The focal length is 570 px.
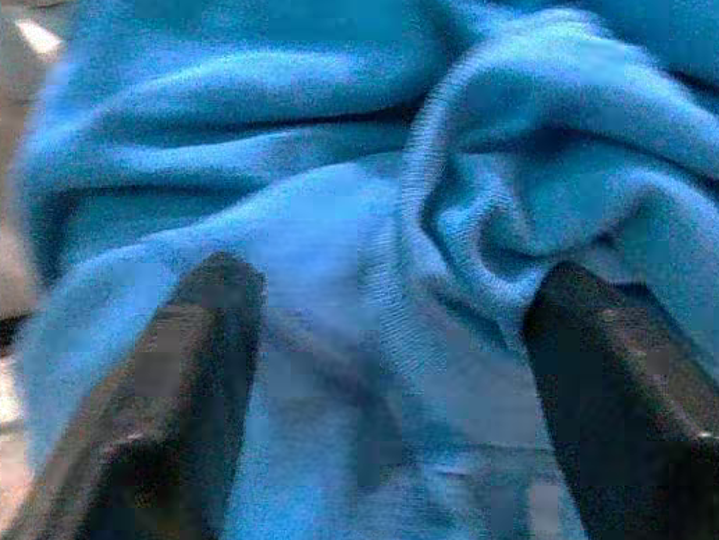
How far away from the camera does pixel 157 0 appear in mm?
123

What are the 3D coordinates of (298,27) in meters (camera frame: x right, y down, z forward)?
(-0.013, -0.052, 0.121)

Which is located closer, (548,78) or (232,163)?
(548,78)

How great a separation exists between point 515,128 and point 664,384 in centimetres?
4.8

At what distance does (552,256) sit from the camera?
0.10 m

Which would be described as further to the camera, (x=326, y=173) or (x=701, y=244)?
(x=326, y=173)

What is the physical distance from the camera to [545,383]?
9.2 centimetres

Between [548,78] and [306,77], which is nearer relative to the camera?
[548,78]

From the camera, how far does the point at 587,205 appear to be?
9.1 cm

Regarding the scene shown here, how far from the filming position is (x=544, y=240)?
94 mm

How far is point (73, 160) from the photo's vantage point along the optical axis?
12.2 centimetres

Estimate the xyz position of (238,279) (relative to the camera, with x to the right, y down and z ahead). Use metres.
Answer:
(-0.020, 0.002, 0.091)

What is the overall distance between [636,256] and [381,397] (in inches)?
2.11

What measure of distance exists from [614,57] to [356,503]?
9.3 centimetres

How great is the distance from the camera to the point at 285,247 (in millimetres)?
111

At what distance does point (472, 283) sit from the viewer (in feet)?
0.30

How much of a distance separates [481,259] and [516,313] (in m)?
0.01

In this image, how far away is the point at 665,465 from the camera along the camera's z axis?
0.203 ft

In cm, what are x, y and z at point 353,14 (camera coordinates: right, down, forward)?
(-0.1, -5.2, 11.6)

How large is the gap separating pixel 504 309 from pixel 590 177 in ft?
0.08
